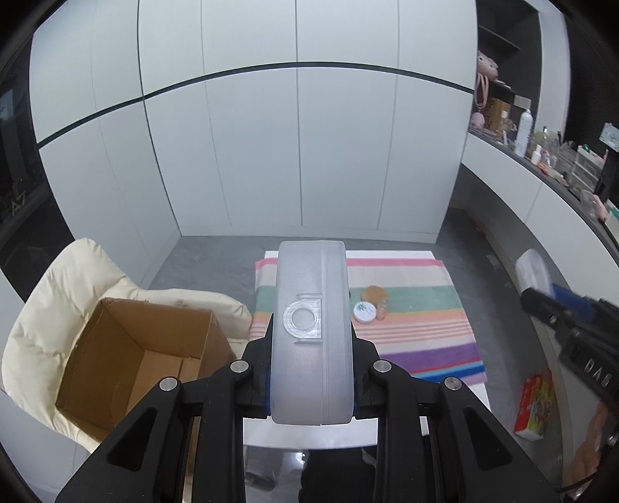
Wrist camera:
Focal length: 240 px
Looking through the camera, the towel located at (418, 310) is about 0.559 meters away.
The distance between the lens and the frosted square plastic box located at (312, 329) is 0.081 meters.
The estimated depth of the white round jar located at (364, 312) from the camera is 0.544 meters.
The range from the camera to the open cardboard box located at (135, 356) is 0.462 meters.
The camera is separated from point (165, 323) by 0.397 meters.
